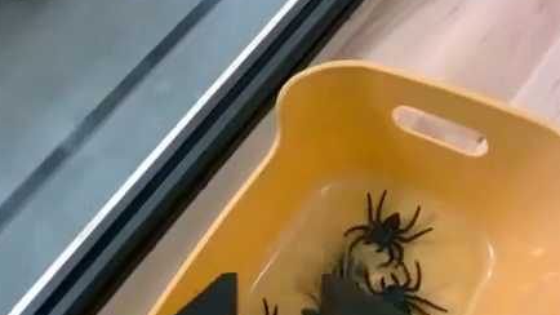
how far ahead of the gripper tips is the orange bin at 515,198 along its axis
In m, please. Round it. 0.03 meters
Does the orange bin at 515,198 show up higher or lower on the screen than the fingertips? higher
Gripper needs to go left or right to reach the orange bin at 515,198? right
